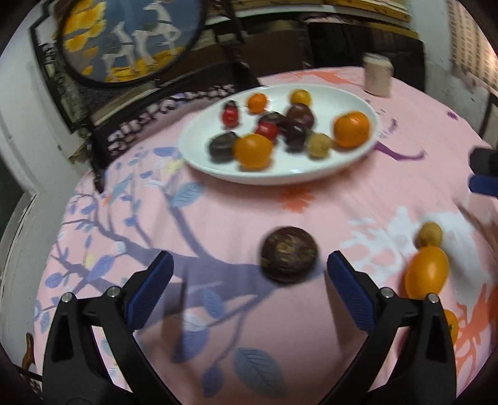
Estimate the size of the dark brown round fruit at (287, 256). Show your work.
Actual size ≈ 4.0 cm
Endpoints: (277, 283), (298, 227)
Size in pixels = sqrt((298 - 277)^2 + (283 - 227)^2) = 60 px
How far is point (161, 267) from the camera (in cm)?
9.6
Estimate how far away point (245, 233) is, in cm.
15.4
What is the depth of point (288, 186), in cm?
17.8
